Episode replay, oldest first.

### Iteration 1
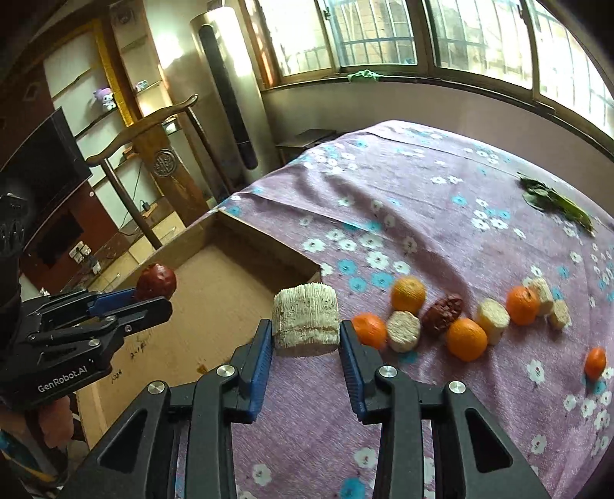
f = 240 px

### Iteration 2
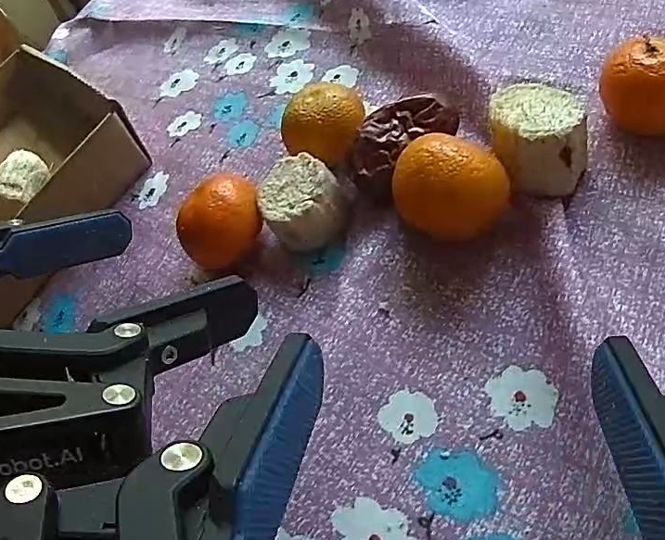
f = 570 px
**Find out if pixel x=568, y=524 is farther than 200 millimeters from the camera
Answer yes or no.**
No.

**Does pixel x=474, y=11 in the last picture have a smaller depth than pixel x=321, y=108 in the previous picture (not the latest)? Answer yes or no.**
Yes.

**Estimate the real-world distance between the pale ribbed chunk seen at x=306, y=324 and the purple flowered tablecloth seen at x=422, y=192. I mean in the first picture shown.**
About 309 millimeters.

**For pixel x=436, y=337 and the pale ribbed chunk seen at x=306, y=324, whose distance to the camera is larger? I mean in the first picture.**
Pixel x=436, y=337.

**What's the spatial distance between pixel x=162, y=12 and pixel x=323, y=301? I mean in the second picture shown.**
About 287 millimeters.

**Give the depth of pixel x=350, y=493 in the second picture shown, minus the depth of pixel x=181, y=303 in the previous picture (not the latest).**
-104 millimeters.

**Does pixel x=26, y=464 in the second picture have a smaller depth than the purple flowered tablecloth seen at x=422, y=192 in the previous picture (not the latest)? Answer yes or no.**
Yes.

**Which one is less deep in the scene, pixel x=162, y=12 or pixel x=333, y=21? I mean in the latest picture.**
Pixel x=333, y=21.

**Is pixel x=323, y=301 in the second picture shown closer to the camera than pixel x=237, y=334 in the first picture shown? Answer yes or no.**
Yes.

